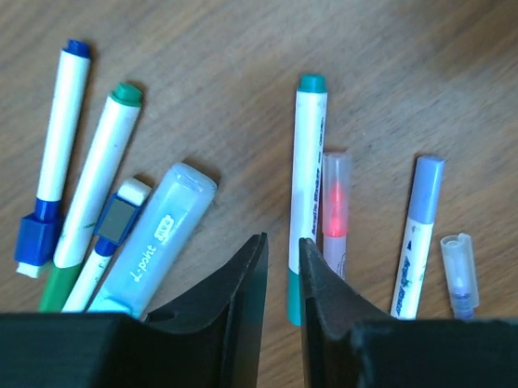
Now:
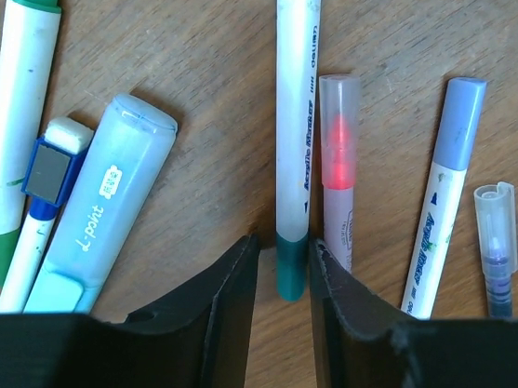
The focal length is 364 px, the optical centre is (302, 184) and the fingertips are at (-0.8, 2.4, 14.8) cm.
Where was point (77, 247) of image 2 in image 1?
[130, 278]
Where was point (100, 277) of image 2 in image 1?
[143, 304]
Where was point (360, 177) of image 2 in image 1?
[352, 227]
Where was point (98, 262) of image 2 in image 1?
[143, 291]
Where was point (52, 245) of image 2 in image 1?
[109, 276]
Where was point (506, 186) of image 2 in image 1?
[465, 236]
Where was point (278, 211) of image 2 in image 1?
[290, 252]
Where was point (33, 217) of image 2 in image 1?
[98, 253]
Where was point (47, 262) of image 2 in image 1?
[104, 290]
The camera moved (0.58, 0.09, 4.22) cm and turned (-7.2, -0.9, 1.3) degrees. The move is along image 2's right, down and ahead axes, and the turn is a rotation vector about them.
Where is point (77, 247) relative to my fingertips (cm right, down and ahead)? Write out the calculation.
In image 1: (130, 278)
Lens distortion: small
Without the rotation = (130, 278) rotated by (7.2, 0.9, -1.3) degrees = (143, 234)
Parallax in x = 143 - 77 = 66 px
Pixels from centre = 143 - 302 = -159 px
Depth = (focal length × move right - pixels from centre × move ahead) / parallax = (364 × 0.58 - (-159) × 4.22) / 66 = (211.12 - (-670.98)) / 66 = 882.1 / 66 = 13.4 cm
Right of the camera = (x - centre x) × depth / focal length = (77 - 302) × 13.4 / 364 = -8.3 cm
Down from the camera = (y - centre y) × depth / focal length = (247 - 184) × 13.4 / 364 = 2.3 cm
Offset = (right, down, depth) - fingertips = (-8.3, 2.3, 13.4) - (-0.8, 2.4, 14.8) = (-7.5, -0.1, -1.4) cm
Between the fingers? no
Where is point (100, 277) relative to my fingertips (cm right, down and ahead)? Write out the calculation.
In image 1: (143, 304)
Lens distortion: small
Without the rotation = (143, 304) rotated by (7.2, 0.9, -1.3) degrees = (157, 258)
Parallax in x = 157 - 100 = 57 px
Pixels from centre = 157 - 302 = -145 px
Depth = (focal length × move right - pixels from centre × move ahead) / parallax = (364 × 0.58 - (-145) × 4.22) / 57 = (211.12 - (-611.9)) / 57 = 823.02 / 57 = 14.4 cm
Right of the camera = (x - centre x) × depth / focal length = (100 - 302) × 14.4 / 364 = -8.0 cm
Down from the camera = (y - centre y) × depth / focal length = (277 - 184) × 14.4 / 364 = 3.7 cm
Offset = (right, down, depth) - fingertips = (-8.0, 3.7, 14.4) - (-0.8, 2.4, 14.8) = (-7.2, 1.3, -0.4) cm
Between the fingers? no
